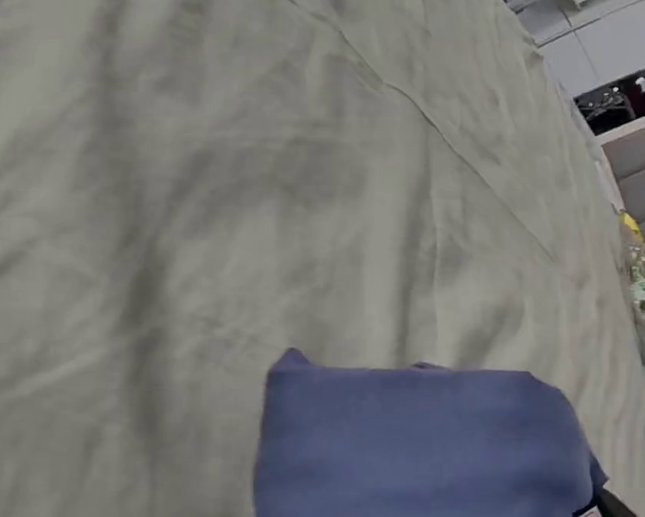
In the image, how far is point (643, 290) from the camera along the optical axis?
0.605 m

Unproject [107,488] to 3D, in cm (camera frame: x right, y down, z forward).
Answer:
(-4.6, 4.2, 7.5)

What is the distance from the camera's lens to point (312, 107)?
0.566 feet

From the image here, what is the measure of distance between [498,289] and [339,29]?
0.167 metres

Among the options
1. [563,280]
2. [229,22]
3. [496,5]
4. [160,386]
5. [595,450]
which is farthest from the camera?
[496,5]

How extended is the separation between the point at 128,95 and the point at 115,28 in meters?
0.027

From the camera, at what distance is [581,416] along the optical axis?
0.913 feet

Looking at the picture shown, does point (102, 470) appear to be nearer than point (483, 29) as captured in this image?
Yes

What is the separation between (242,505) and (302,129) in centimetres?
12.6

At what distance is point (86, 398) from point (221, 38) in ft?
0.418

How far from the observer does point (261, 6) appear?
0.174 meters

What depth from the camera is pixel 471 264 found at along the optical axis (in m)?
0.221

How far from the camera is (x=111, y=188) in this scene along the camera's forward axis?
10.3 centimetres

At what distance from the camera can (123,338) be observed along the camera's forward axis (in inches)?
3.55

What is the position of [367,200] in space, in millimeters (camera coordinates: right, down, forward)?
(17, -23, 175)

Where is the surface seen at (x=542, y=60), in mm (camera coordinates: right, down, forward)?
(459, -468, 853)

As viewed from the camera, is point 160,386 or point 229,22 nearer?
point 160,386

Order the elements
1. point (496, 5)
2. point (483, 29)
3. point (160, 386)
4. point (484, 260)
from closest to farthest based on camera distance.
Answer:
point (160, 386)
point (484, 260)
point (483, 29)
point (496, 5)

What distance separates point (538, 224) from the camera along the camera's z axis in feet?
1.144

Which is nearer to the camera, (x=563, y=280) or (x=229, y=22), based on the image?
(x=229, y=22)

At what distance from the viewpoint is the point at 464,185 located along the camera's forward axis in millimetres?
252

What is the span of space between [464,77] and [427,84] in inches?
3.71

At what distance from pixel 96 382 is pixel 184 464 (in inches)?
1.05
